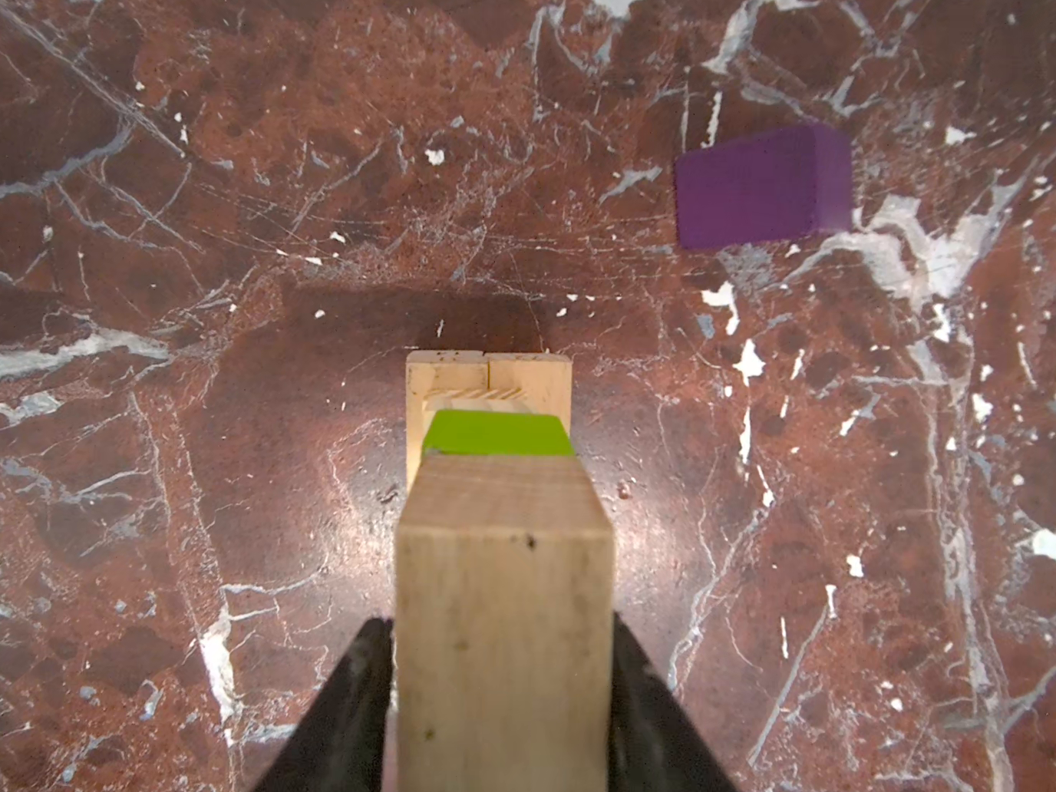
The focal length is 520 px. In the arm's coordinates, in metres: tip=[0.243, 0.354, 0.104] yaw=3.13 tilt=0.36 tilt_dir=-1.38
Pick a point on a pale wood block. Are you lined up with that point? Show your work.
Pale wood block: at (503, 540)
Where the gripper would land: (481, 643)
Error right in the picture ≈ 0.005 m
Error up in the picture ≈ 0.030 m
Picture right, in the arm's axes = (cos(yaw), sin(yaw)) = (cos(3.13), sin(3.13)) = (-1.000, 0.012)
Picture up, in the arm's axes = (-sin(yaw), cos(yaw)) = (-0.012, -1.000)
Move = error right × picture right + error up × picture up = 0.005 × (-1.000, 0.012) + 0.030 × (-0.012, -1.000) = (-0.005, -0.030) m
New position = tip + move = (0.243, 0.354) + (-0.005, -0.030) = (0.238, 0.324) m
Distance to move = √((-0.005)² + (-0.030)²) = 0.030 m
Lined up (within 0.02 m)? 0.030 ≥ 0.02, so no
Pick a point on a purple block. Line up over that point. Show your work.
Purple block: at (770, 185)
Where the gripper would land: (481, 643)
Error right in the picture ≈ 0.080 m
Error up in the picture ≈ 0.088 m
Picture right, in the arm's axes = (cos(yaw), sin(yaw)) = (cos(3.13), sin(3.13)) = (-1.000, 0.012)
Picture up, in the arm's axes = (-sin(yaw), cos(yaw)) = (-0.012, -1.000)
Move = error right × picture right + error up × picture up = 0.080 × (-1.000, 0.012) + 0.088 × (-0.012, -1.000) = (-0.081, -0.087) m
New position = tip + move = (0.243, 0.354) + (-0.081, -0.087) = (0.162, 0.267) m
Distance to move = √((-0.081)² + (-0.087)²) = 0.119 m
Lined up already (within 0.02 m)? 0.119 ≥ 0.02, so no
